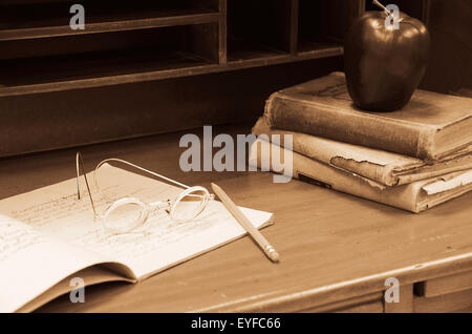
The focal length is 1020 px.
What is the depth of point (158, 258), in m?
1.006
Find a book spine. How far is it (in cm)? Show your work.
Pixel: (350, 126)
Edge pixels: (266, 107), (432, 145)
Size in pixels = √((432 − 266)² + (145 − 107)²) = 170 px
True size ≈ 19.6 cm
Distance from the camera = focal length × true size ÷ size in pixels = 1020 × 19.6 ÷ 170 = 117.6 cm
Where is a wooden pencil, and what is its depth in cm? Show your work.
Pixel: (247, 224)
Edge pixels: (212, 183), (278, 261)
Size in pixels = √((278 − 212)² + (261 − 183)²) = 102 px
True size ≈ 10.5 cm
Distance from the camera = focal length × true size ÷ size in pixels = 1020 × 10.5 ÷ 102 = 105.0 cm
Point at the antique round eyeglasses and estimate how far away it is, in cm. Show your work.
Pixel: (138, 208)
Edge pixels: (78, 195), (204, 208)
Size in pixels = √((204 − 78)² + (208 − 195)²) = 127 px
True size ≈ 13.6 cm
Distance from the camera = focal length × true size ÷ size in pixels = 1020 × 13.6 ÷ 127 = 109.2 cm
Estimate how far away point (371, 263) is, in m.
1.001
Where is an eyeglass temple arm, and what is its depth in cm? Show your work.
Pixel: (142, 169)
Edge pixels: (101, 162), (189, 187)
Size in pixels = √((189 − 101)² + (187 − 162)²) = 91 px
True size ≈ 10.6 cm
Distance from the camera = focal length × true size ÷ size in pixels = 1020 × 10.6 ÷ 91 = 118.8 cm
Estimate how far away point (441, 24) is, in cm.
146.3
